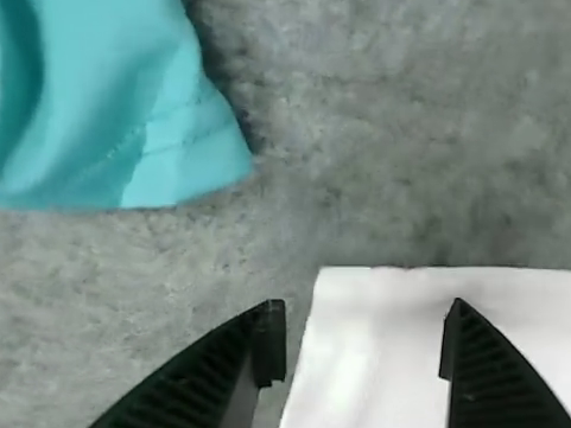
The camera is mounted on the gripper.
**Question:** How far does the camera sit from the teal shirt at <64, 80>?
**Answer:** Somewhere near 9.7 cm.

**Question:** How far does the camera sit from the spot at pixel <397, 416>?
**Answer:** Somewhere near 14.5 cm.

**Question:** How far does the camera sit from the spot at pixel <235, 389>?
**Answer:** Somewhere near 9.9 cm.

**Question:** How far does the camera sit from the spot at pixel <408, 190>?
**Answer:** Somewhere near 12.3 cm.

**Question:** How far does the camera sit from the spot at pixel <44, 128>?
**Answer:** Somewhere near 9.9 cm.

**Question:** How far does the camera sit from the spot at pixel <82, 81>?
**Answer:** Somewhere near 9.7 cm.

